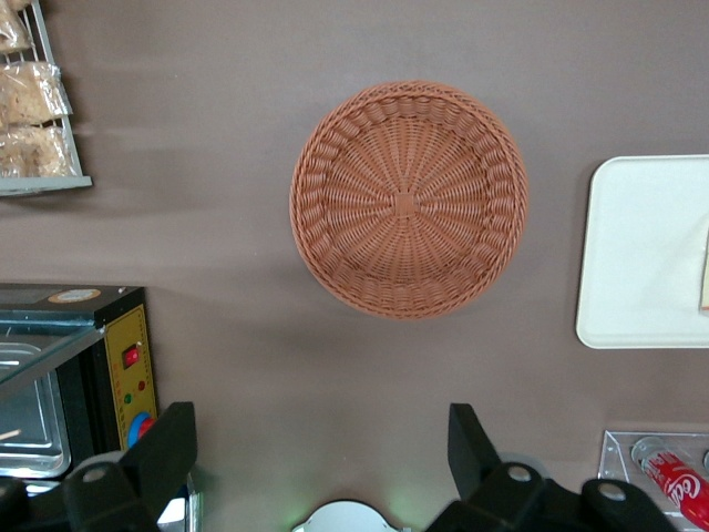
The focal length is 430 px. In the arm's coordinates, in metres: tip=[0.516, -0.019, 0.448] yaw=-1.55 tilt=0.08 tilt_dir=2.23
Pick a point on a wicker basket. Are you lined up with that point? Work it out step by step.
Wicker basket: at (409, 200)
Where the gripper would land: (367, 242)
Gap right in the image ≈ 0.056 m
Gap up in the image ≈ 0.056 m
Image right, in the arm's axes = (cos(yaw), sin(yaw)) = (cos(-1.55), sin(-1.55)) = (0.021, -1.000)
Image up, in the arm's axes = (-sin(yaw), cos(yaw)) = (1.000, 0.021)
Move = gap right × image right + gap up × image up = 0.056 × (0.021, -1.000) + 0.056 × (1.000, 0.021) = (0.057, -0.055) m
Goal = tip + move = (0.516, -0.019) + (0.057, -0.055) = (0.573, -0.074) m
Distance to move = √(0.057² + (-0.055)²) = 0.079 m
Lined up (within 0.02 m)? 0.079 ≥ 0.02, so no
